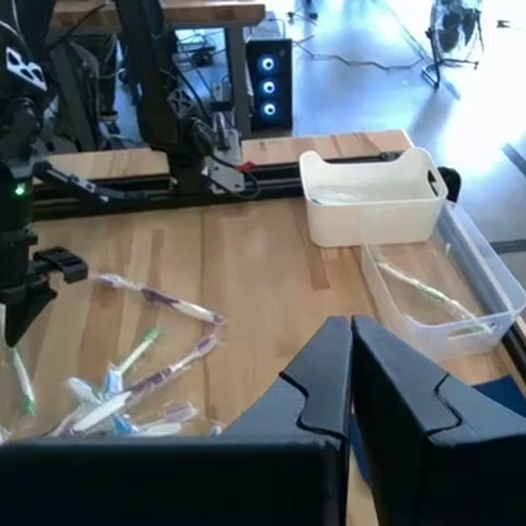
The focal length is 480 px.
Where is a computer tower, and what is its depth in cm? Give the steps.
Location: (268, 50)
Endpoints: (268, 38), (270, 129)
Span in pixels = √((270 - 268)² + (129 - 38)²) = 91 px
Physical span ≈ 44.7 cm
Depth = focal length × physical span / span in pixels = 480 × 44.7 / 91 = 235.8 cm
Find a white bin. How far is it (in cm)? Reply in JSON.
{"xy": [379, 187], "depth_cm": 74.4}
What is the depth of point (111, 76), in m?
1.906
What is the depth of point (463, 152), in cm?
247.3
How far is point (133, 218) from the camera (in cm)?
71.9
